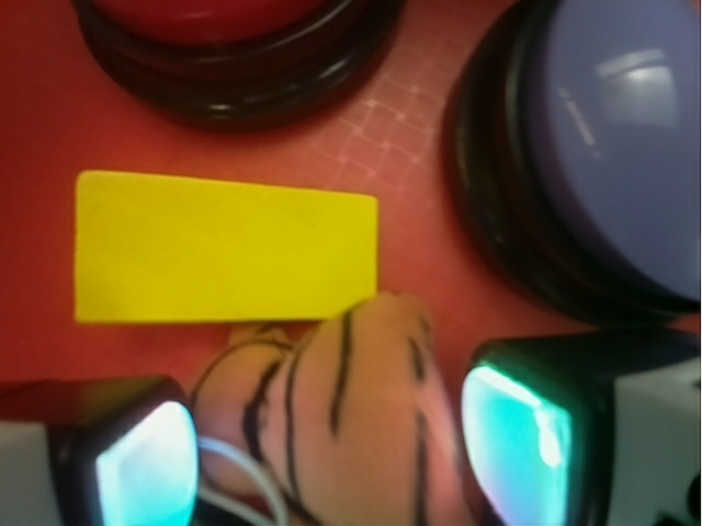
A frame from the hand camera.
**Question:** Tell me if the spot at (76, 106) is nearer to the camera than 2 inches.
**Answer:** no

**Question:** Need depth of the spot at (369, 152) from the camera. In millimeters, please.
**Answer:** 92 millimeters

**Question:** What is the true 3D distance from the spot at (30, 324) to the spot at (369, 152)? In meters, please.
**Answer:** 0.103 meters

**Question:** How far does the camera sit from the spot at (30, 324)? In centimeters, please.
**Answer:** 9.3 centimeters

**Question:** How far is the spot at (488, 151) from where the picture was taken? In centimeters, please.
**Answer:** 7.6 centimeters

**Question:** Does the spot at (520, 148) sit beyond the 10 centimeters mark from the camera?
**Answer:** no

